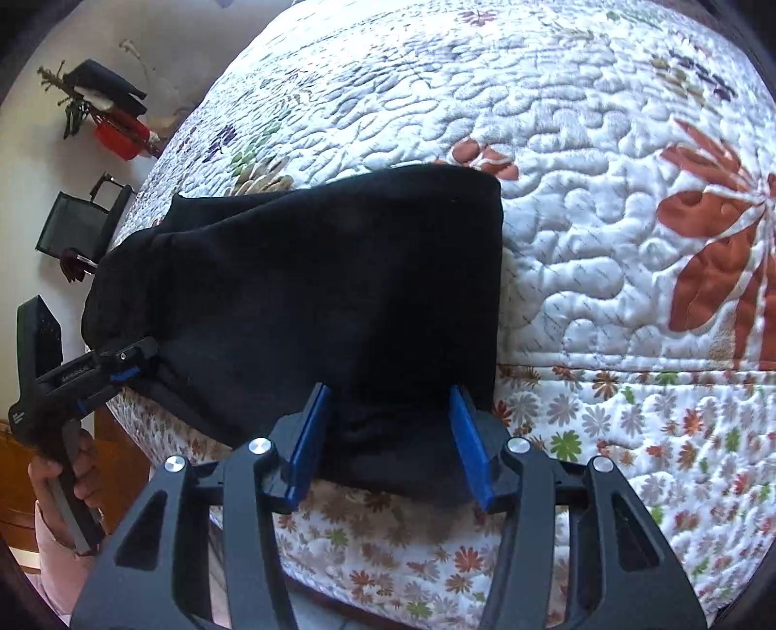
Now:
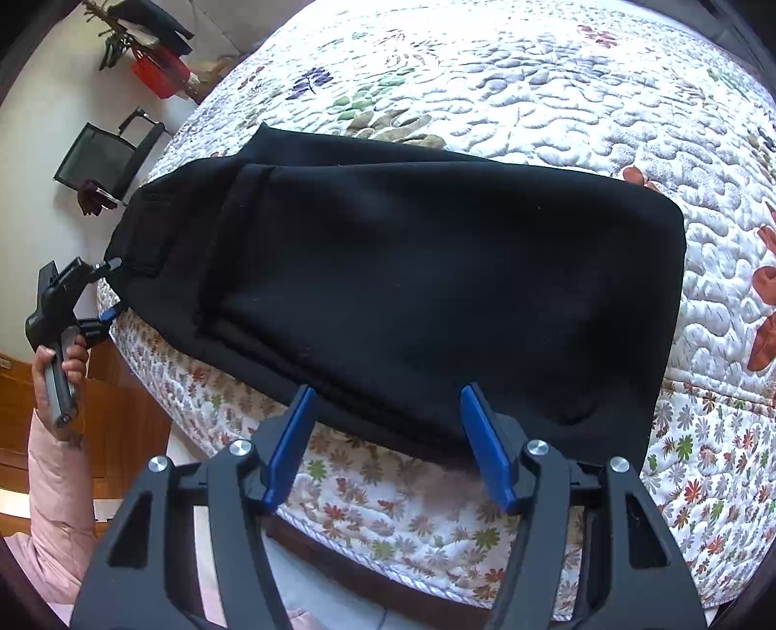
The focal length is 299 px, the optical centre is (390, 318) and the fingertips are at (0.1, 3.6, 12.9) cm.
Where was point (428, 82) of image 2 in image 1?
[296, 121]
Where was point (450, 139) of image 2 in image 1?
[298, 175]
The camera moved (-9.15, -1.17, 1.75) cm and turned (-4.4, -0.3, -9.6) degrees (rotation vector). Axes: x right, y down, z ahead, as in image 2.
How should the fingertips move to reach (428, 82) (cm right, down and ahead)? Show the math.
Same point in image 1: (296, 121)
Lens distortion: too large to triangulate
Depth by eye ≈ 20.7 cm
Right of the camera ≈ 3.5 cm
Down from the camera ≈ -21.6 cm
From the fingertips = (right, down, depth) - fingertips = (3.5, -21.6, 20.7) - (0.1, 3.6, 12.9) = (3.4, -25.2, 7.8) cm
Would the fingertips close on that exact spot? no
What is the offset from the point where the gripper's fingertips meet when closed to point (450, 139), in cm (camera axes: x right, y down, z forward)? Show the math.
Same point in image 1: (298, 175)
Lens distortion: too large to triangulate
Depth by eye ≈ 17.8 cm
Right of the camera ≈ 4.2 cm
Down from the camera ≈ -12.5 cm
From the fingertips = (right, down, depth) - fingertips = (4.2, -12.5, 17.8) - (0.1, 3.6, 12.9) = (4.1, -16.1, 4.9) cm
Would the fingertips close on that exact spot? no
